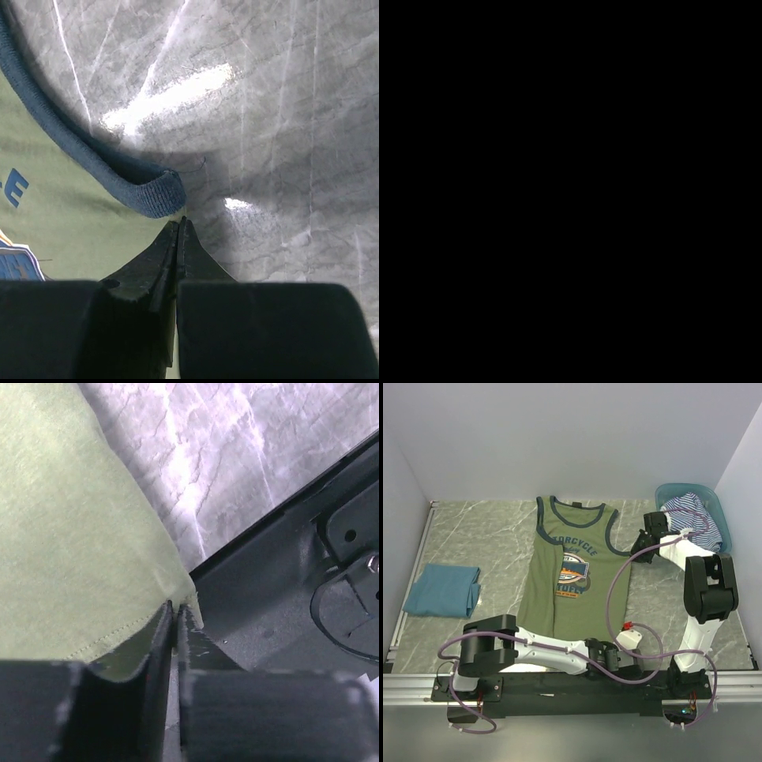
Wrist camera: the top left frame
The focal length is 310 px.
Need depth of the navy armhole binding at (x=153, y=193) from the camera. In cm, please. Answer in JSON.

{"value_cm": 15.6}

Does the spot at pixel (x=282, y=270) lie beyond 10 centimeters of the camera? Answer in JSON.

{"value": true}

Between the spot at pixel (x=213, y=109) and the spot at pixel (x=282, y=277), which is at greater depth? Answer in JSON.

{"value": "spot at pixel (x=282, y=277)"}

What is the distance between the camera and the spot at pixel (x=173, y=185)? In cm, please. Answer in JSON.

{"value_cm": 15.7}

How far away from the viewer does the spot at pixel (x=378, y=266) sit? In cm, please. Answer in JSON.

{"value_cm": 15.0}

